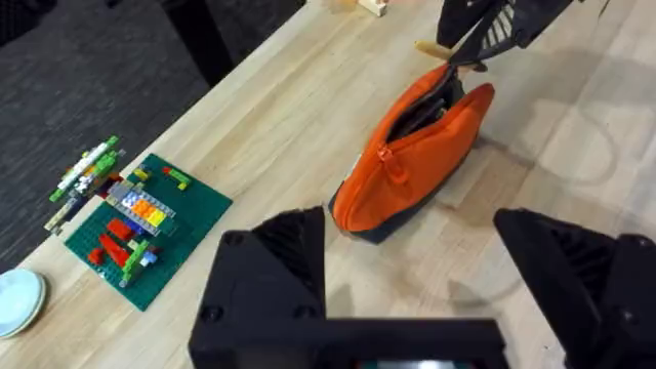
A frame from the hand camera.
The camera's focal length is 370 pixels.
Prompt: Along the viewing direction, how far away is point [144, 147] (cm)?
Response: 175.2 centimeters

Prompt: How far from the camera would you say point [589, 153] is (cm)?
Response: 43.5 centimeters

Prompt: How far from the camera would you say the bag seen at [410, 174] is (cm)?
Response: 38.0 centimeters

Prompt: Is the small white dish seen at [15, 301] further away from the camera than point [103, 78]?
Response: no

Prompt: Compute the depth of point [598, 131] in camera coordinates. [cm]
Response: 44.7 centimeters

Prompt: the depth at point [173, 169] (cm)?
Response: 50.0 centimeters

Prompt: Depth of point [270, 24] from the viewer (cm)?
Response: 207.3 centimeters

